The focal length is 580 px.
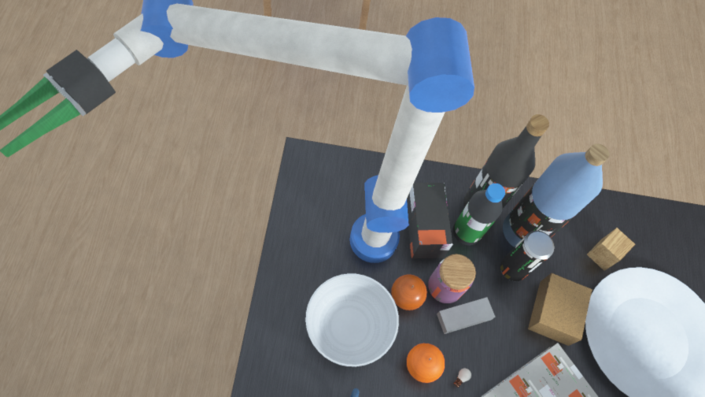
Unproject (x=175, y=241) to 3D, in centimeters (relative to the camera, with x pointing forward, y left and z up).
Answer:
(195.6, 59.9, -14.5)

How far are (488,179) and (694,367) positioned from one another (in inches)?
20.19

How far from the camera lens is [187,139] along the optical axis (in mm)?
2129

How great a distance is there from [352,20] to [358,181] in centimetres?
147.8

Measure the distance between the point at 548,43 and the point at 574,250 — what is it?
1.618 meters

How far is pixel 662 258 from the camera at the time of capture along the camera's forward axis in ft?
3.772

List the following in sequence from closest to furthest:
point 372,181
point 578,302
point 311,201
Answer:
1. point 372,181
2. point 578,302
3. point 311,201

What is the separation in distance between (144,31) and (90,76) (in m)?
0.097

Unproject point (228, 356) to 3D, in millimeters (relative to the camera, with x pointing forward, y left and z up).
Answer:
(1812, 389, -495)

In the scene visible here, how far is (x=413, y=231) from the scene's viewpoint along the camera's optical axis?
1.078 m

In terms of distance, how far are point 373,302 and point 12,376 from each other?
1308 millimetres

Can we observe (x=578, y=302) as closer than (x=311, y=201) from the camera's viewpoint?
Yes

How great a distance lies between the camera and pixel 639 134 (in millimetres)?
2337

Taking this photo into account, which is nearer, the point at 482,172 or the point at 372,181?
the point at 372,181

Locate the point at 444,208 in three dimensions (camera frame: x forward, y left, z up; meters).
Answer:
(1.068, -0.171, -0.018)

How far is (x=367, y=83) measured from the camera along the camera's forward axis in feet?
7.595

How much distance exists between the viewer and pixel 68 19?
2310 millimetres

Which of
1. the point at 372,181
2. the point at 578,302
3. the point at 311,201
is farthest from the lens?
the point at 311,201

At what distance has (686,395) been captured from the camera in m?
1.021

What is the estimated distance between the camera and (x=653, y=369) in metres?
1.047

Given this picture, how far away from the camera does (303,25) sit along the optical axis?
0.696m

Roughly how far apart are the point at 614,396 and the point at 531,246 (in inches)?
12.39
